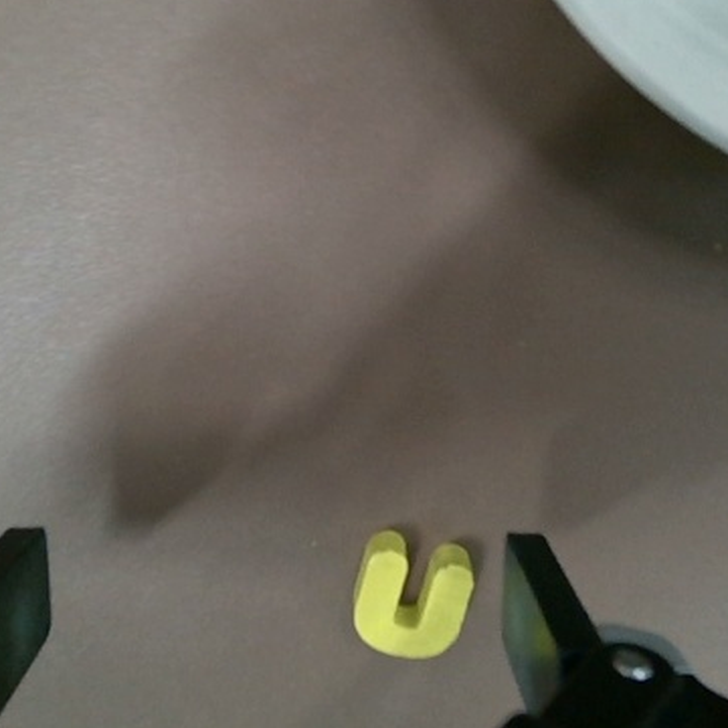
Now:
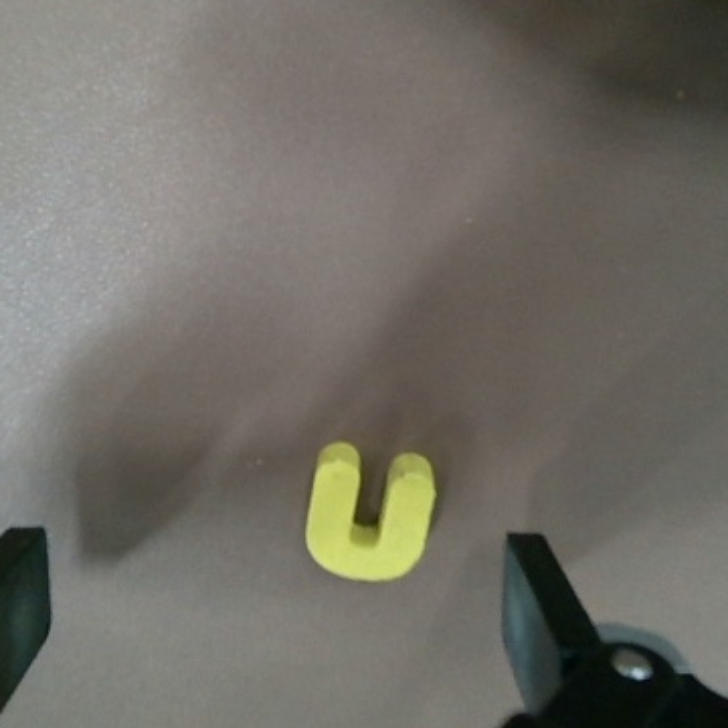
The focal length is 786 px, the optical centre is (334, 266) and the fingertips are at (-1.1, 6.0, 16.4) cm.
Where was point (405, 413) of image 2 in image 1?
[448, 506]
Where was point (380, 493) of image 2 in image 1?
[421, 577]
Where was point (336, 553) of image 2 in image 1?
[380, 631]
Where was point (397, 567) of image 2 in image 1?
[434, 647]
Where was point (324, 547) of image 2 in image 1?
[370, 625]
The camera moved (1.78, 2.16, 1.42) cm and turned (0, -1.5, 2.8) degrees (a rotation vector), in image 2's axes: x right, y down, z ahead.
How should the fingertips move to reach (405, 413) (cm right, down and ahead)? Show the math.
In image 1: (448, 506)
Lens distortion: small
Corrected for the turn = (448, 506) rotated by (0, 1.5, -2.8) degrees = (481, 501)
Shift in y = 501 - 413 = 88 px
Pixels from centre = 501 - 266 = 235 px
Depth = (focal length * move down - pixels from centre * move ahead) / shift = (786 * 2.16 - 235 * 1.42) / 88 = (1697.76 - 333.7) / 88 = 1364.06 / 88 = 15.5 cm
Right of the camera = (x - centre x) * depth / focal length = (405 - 334) * 15.5 / 786 = 1.4 cm
Down from the camera = (y - centre y) * depth / focal length = (413 - 266) * 15.5 / 786 = 2.9 cm
From the fingertips = (right, down, depth) - fingertips = (1.4, 2.9, 15.5) - (-1.1, 6.0, 16.4) = (2.5, -3.1, -0.9) cm
Between the fingers? no
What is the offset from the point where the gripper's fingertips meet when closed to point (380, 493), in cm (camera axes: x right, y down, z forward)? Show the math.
In image 1: (421, 577)
Lens distortion: small
Corrected for the turn = (421, 577) rotated by (0, 1.5, -2.8) degrees = (457, 573)
Shift in y = 573 - 493 = 80 px
Pixels from centre = 573 - 266 = 307 px
Depth = (focal length * move down - pixels from centre * move ahead) / shift = (786 * 2.16 - 307 * 1.42) / 80 = (1697.76 - 435.94) / 80 = 1261.82 / 80 = 15.8 cm
Right of the camera = (x - centre x) * depth / focal length = (380 - 334) * 15.8 / 786 = 0.9 cm
Down from the camera = (y - centre y) * depth / focal length = (493 - 266) * 15.8 / 786 = 4.6 cm
From the fingertips = (right, down, depth) - fingertips = (0.9, 4.6, 15.8) - (-1.1, 6.0, 16.4) = (2.0, -1.4, -0.6) cm
Between the fingers? maybe
